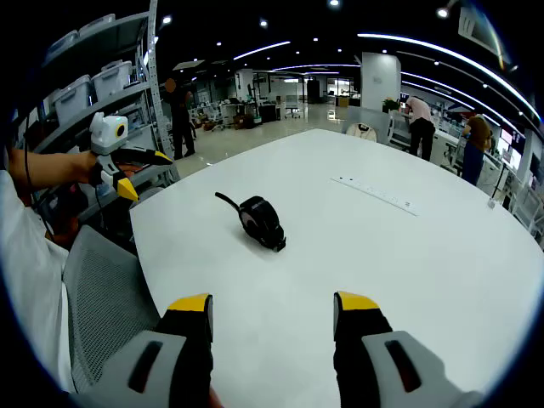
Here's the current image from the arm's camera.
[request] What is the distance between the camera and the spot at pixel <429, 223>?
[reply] approximately 353 millimeters
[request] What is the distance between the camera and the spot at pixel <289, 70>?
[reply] approximately 4964 millimeters
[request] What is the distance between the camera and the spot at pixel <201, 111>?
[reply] approximately 4757 millimeters
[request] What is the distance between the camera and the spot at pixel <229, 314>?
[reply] approximately 242 millimeters
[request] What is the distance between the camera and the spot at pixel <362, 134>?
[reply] approximately 1362 millimeters
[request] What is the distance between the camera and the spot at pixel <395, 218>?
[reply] approximately 383 millimeters
